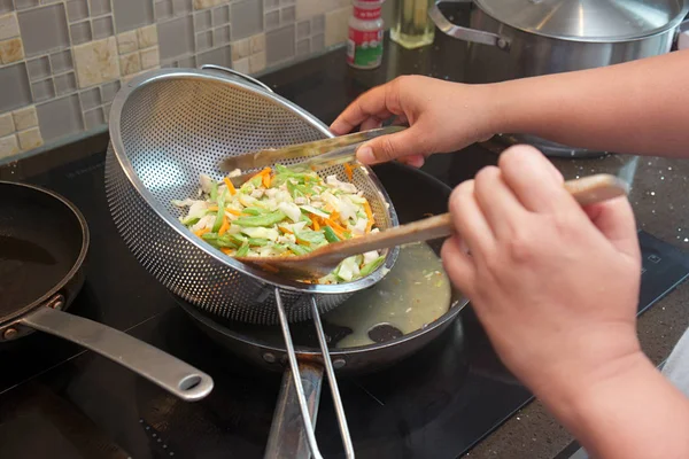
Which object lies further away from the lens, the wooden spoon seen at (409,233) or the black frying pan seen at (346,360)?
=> The black frying pan
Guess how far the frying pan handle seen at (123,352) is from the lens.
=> 0.812 m
